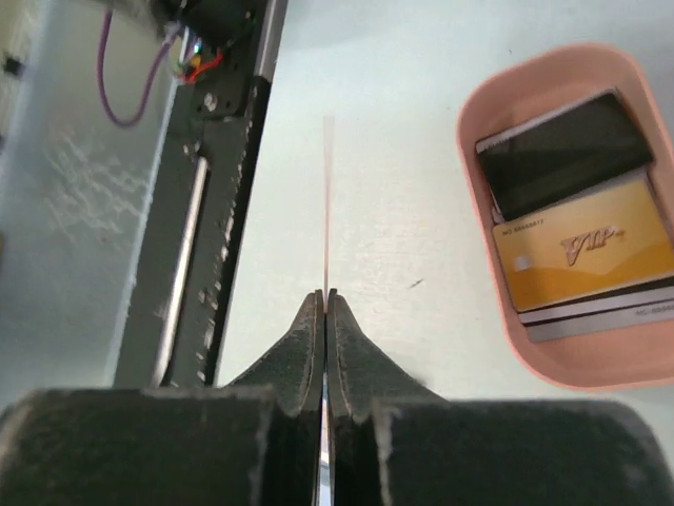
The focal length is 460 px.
<question>Tell me how wide the yellow-orange card is.</question>
<answer>5.5 cm</answer>
<question>Now find how far the yellow-orange card seen at [585, 248] is from the card holder seen at [650, 353].</question>
<answer>6.6 cm</answer>
